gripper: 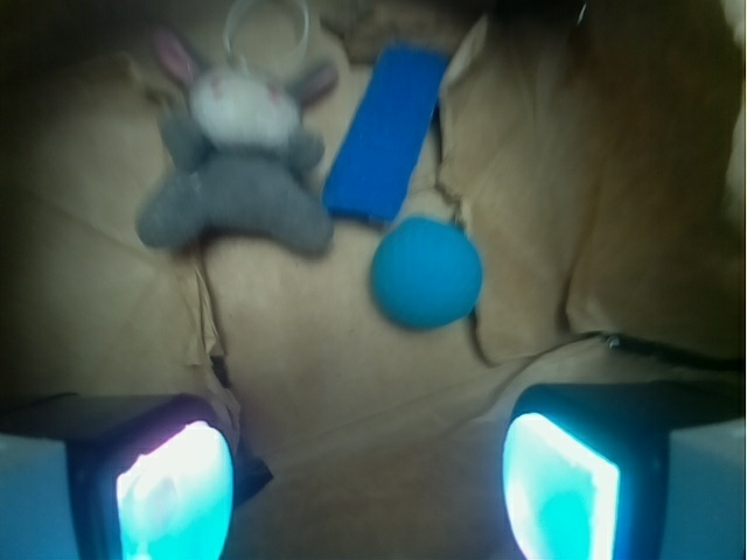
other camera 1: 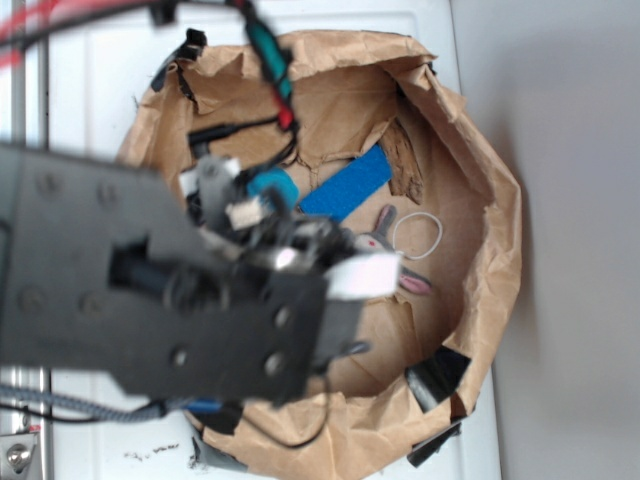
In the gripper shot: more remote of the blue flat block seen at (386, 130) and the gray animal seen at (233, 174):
blue flat block
